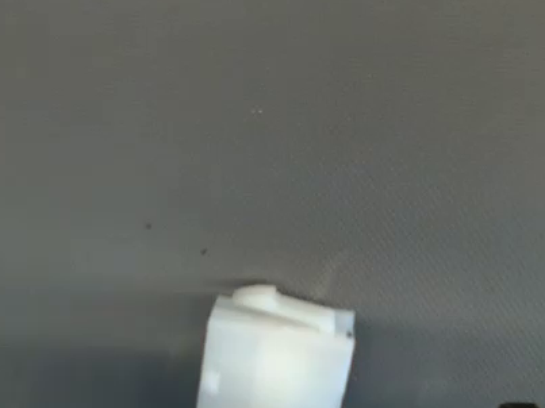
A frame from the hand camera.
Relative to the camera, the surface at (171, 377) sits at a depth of 6.4 inches.
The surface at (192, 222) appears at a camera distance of 6.0 inches.
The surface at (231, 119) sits 5.8 inches from the camera.
